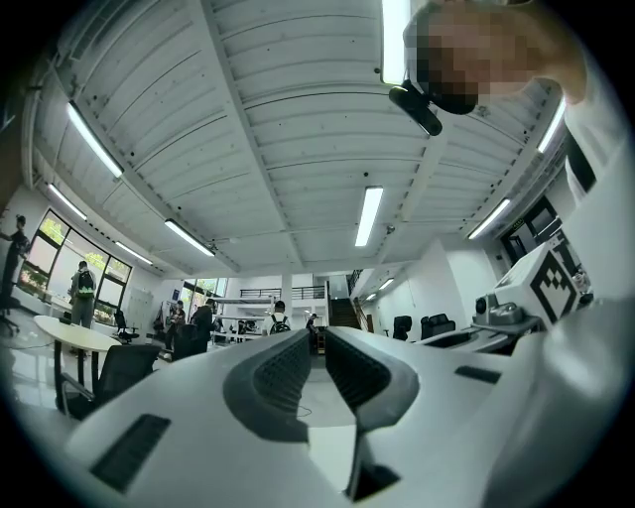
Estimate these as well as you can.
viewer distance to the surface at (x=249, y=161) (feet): 4.5
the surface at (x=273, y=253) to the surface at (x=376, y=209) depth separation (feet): 5.4
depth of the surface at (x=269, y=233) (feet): 9.0
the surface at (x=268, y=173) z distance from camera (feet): 5.6
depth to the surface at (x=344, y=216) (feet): 8.3
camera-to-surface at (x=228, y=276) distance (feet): 13.3
